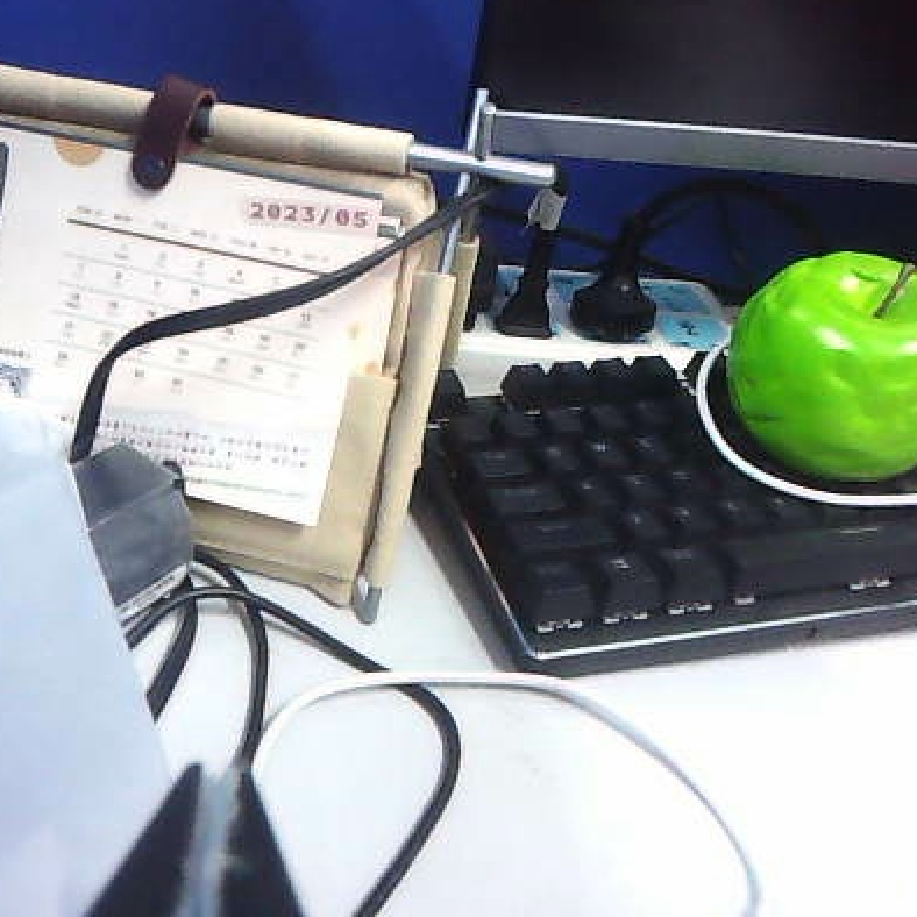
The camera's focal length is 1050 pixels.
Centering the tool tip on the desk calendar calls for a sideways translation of 86 millimetres to the left.
